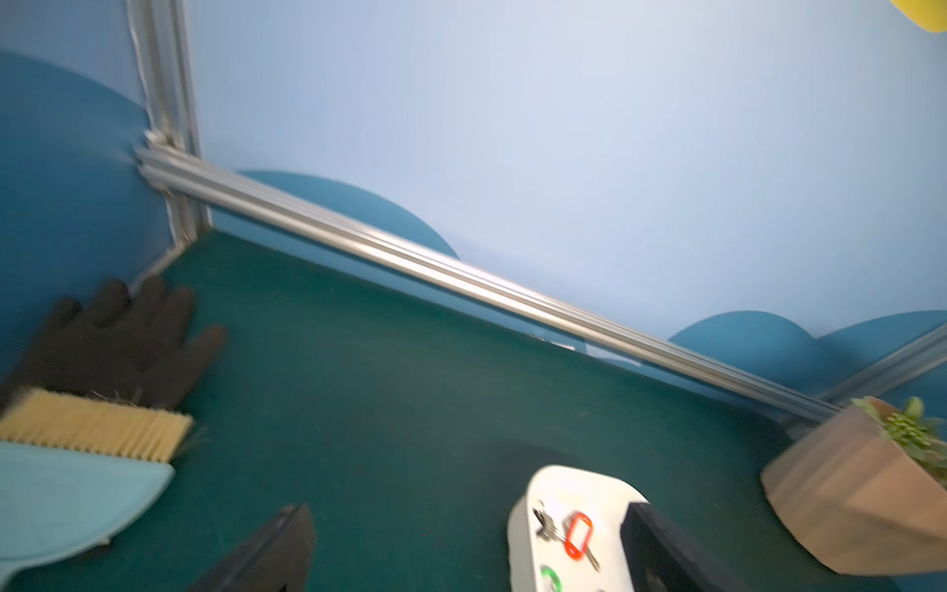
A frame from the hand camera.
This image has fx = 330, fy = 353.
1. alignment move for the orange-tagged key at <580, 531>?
Right by 4.5 inches, then down by 9.9 inches.
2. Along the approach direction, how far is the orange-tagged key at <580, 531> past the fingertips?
Around 5.6 inches.
